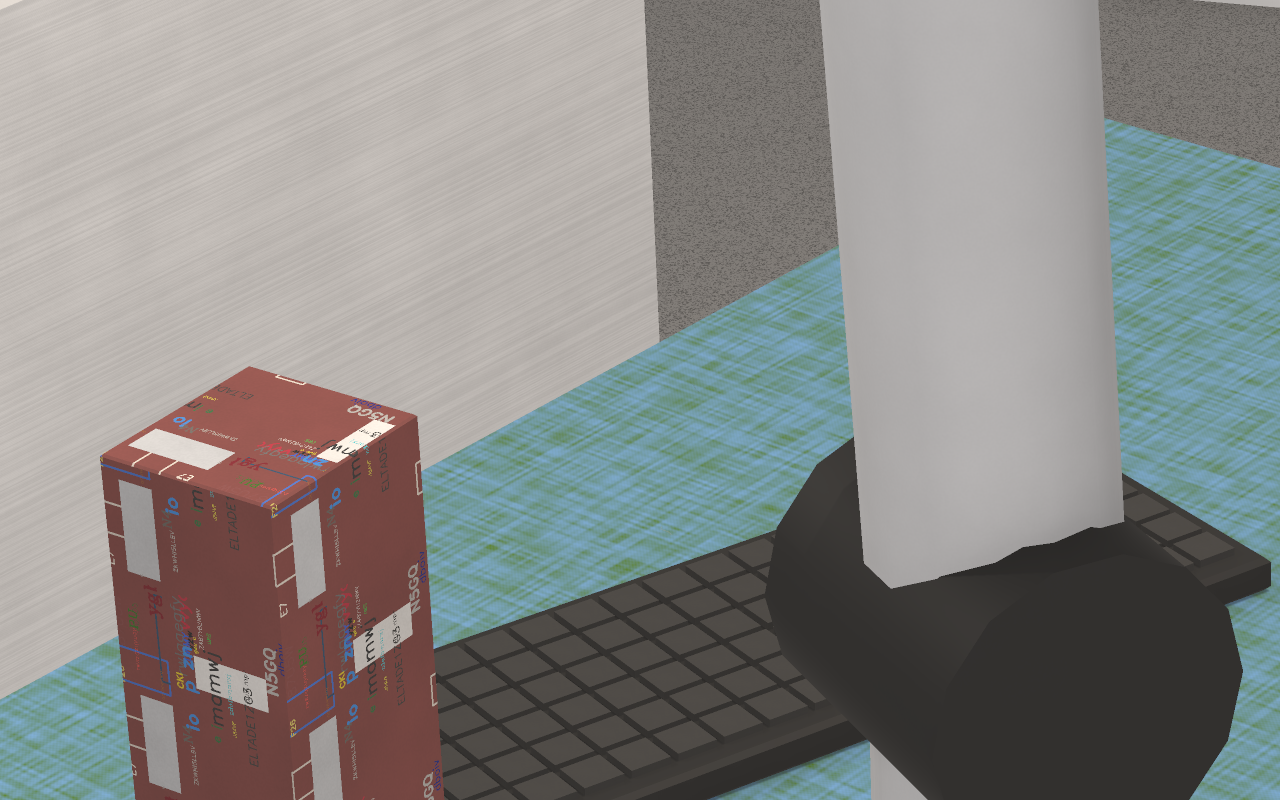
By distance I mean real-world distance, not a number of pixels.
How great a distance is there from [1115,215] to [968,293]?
28.07 inches

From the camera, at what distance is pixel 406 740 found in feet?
5.125

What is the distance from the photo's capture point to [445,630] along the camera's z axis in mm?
1792

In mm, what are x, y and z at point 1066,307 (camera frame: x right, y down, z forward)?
(123, -27, 1402)

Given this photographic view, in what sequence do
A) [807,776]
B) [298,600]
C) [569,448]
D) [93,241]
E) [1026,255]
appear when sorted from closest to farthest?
[1026,255]
[298,600]
[807,776]
[569,448]
[93,241]

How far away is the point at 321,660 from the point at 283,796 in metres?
0.045

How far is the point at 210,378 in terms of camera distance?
2.209m

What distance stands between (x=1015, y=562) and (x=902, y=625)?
41 millimetres

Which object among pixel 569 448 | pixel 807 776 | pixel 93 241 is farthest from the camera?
pixel 93 241

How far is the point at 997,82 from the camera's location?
136.1cm

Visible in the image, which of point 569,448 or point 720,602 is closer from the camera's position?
point 720,602

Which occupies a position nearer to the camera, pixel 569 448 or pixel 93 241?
pixel 569 448

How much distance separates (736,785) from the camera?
66.15 inches

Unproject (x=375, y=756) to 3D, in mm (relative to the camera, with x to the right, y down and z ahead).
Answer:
(-84, 113, 1550)

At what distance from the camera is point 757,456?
1906 millimetres

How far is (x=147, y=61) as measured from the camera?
2.123 m

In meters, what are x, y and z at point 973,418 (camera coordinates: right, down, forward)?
(0.096, 0.005, 1.409)

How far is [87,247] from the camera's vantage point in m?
2.126

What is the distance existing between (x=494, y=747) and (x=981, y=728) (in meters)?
0.297

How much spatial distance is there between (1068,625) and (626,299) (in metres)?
1.015

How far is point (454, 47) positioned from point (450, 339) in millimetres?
146

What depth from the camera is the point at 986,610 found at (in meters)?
1.416

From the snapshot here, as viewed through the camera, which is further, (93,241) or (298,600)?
(93,241)
